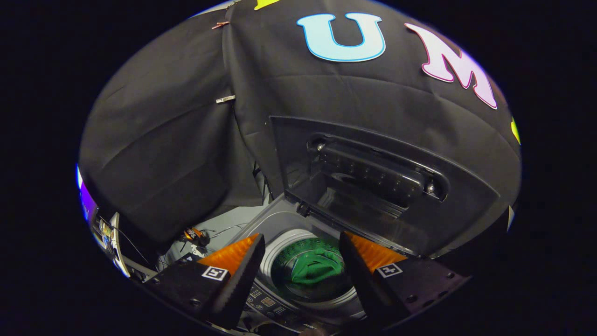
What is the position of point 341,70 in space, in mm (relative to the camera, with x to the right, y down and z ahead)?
(129, -399, 383)

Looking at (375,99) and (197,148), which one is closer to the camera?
(375,99)

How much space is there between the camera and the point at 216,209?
1.123 m

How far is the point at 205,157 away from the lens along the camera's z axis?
0.779 m

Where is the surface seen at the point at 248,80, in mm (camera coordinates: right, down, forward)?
(-268, -535, 582)

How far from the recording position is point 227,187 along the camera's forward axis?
3.378 feet

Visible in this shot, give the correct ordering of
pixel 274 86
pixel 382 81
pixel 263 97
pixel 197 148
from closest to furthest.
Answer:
pixel 382 81, pixel 274 86, pixel 263 97, pixel 197 148

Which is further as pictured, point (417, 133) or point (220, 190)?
point (220, 190)

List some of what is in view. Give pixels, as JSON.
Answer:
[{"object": "drum", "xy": [285, 254]}, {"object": "control panel", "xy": [268, 301]}, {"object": "ribbed dark block", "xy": [373, 174]}, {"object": "green clothes", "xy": [313, 270]}, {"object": "washing machine", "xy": [279, 228]}]

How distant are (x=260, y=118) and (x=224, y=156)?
1.213 ft

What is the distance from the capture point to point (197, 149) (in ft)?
2.355

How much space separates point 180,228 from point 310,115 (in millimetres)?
1276

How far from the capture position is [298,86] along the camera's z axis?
0.506 m

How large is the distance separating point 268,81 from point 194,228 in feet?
4.377

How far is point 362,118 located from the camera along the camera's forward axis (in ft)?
1.543

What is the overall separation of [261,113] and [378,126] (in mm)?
559

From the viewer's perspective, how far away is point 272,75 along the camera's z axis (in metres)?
0.519

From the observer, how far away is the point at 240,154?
93.3cm
